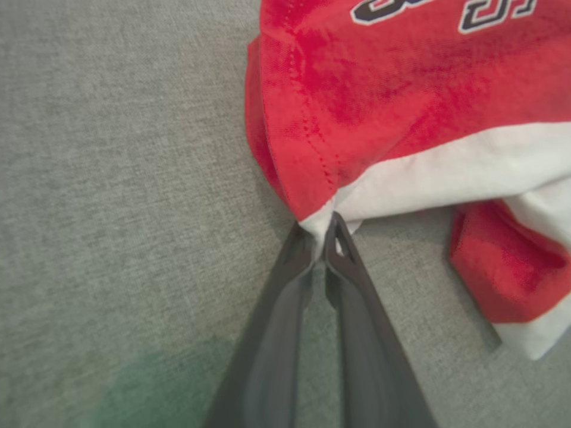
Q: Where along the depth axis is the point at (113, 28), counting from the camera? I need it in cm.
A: 11.5 centimetres, roughly.
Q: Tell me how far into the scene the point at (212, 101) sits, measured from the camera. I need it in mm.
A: It's about 114 millimetres away.
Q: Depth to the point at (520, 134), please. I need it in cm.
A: It's 8.9 centimetres away.
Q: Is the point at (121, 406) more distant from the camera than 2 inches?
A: Yes.
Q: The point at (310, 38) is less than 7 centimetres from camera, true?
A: No.
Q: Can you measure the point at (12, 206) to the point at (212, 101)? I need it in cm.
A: Just about 7.0 centimetres.
